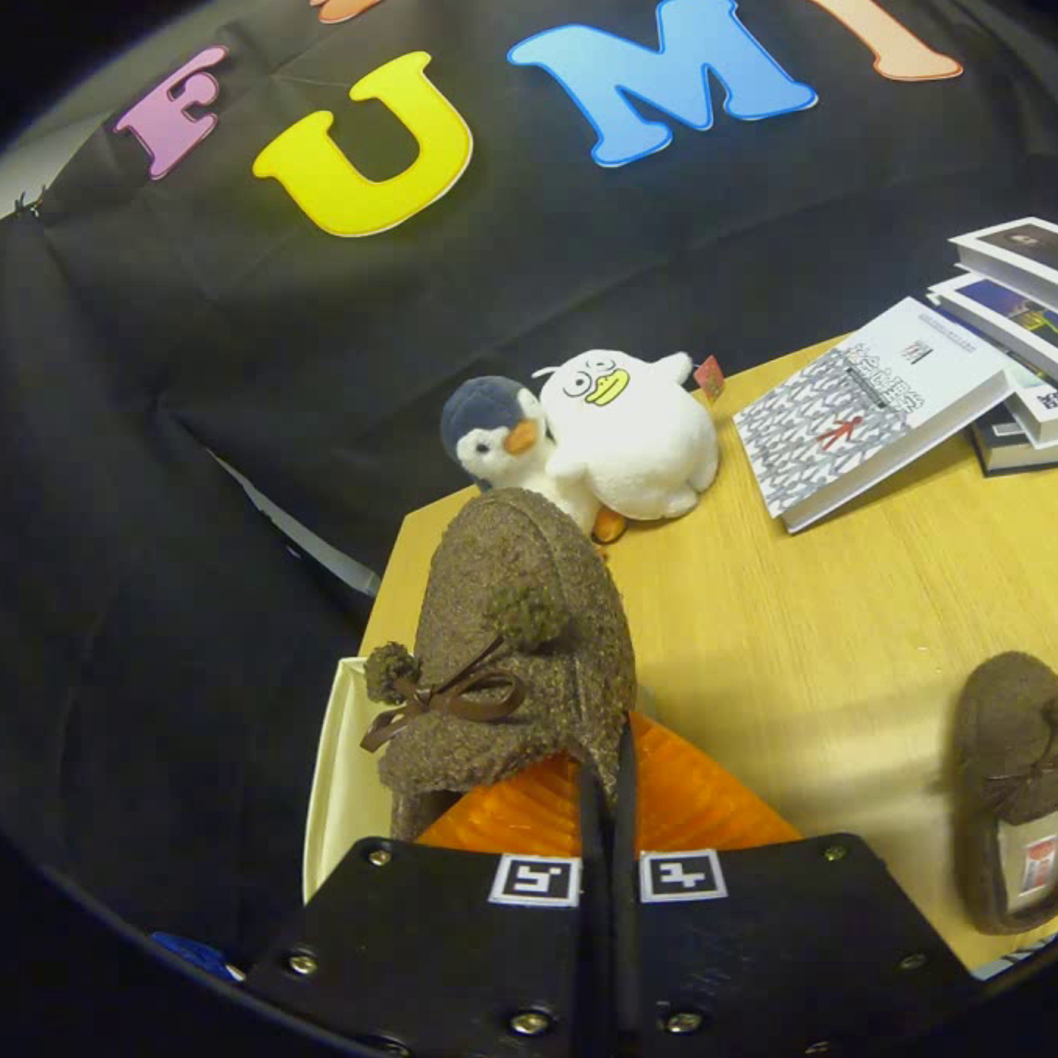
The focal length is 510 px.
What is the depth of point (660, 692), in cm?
39.0
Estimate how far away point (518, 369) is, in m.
0.736
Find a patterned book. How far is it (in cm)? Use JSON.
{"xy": [908, 379], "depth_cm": 36.8}
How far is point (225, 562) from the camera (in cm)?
73.3
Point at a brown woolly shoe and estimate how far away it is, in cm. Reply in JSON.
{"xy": [457, 751], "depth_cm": 10.8}
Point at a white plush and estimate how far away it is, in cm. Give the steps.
Pixel: (631, 426)
Edges: (558, 445), (711, 421)
Size in pixels = √((711 - 558)² + (445 - 421)²) = 155 px
Physical size ≈ 14.8 cm
Depth = focal length · physical size / size in pixels = 510 · 14.8 / 155 = 48.7 cm
